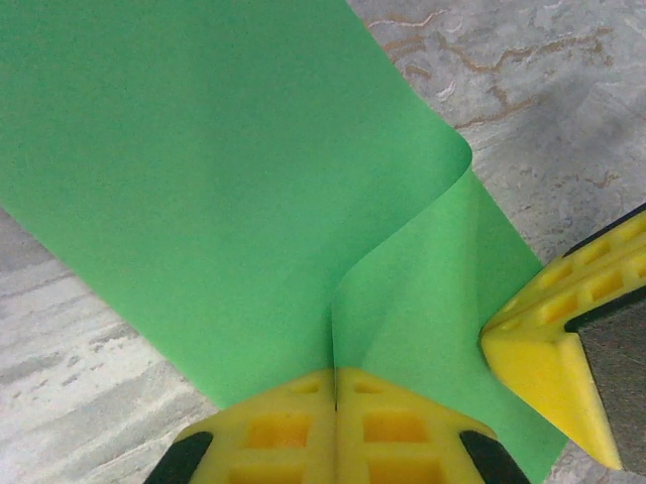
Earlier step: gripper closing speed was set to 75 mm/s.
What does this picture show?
Yellow gripper fingers pinch a fold in a green sheet lying on a grey, stone-patterned surface, while another yellow tool presses on the sheet at the right.

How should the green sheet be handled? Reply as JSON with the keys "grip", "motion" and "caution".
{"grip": "light pinch", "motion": "slow and smooth", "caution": "avoid creasing or tearing it"}

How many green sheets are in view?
Just one

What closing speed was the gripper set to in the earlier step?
The gripper's closing speed was set to 75 mm/s.

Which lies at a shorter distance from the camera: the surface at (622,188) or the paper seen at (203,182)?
The paper seen at (203,182).

